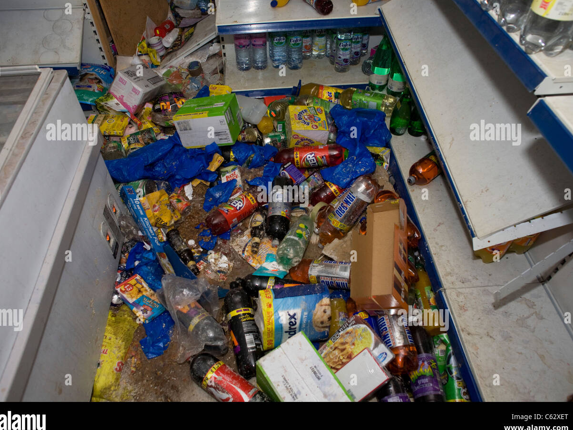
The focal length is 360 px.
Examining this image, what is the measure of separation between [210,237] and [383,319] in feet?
4.80

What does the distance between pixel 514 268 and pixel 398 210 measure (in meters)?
0.76

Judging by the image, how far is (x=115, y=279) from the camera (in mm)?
2548

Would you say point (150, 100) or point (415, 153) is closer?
point (415, 153)

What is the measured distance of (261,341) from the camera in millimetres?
2201

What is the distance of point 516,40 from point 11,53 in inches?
169

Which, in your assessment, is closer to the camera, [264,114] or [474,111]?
[474,111]

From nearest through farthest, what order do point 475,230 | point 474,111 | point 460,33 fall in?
point 475,230 → point 474,111 → point 460,33

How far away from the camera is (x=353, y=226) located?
2.69 m

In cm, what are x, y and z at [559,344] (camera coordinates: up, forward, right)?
(-67, 189, 142)

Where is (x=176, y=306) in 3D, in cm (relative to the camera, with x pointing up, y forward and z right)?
(-59, 233, -72)

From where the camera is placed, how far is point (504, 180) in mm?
1695

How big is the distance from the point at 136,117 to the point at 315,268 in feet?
8.22

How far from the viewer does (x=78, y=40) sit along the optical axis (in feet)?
11.7

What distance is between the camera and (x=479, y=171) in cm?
181

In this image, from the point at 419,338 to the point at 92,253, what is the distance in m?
2.02

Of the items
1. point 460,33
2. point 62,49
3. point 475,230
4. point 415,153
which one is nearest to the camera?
point 475,230

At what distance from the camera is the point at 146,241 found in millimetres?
2748

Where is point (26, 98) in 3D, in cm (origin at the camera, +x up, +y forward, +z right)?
(61, 186, -135)

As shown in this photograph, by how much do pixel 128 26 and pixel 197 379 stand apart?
3.95m

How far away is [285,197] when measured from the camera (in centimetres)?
285

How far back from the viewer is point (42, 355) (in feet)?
5.26

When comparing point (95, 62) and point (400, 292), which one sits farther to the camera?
point (95, 62)
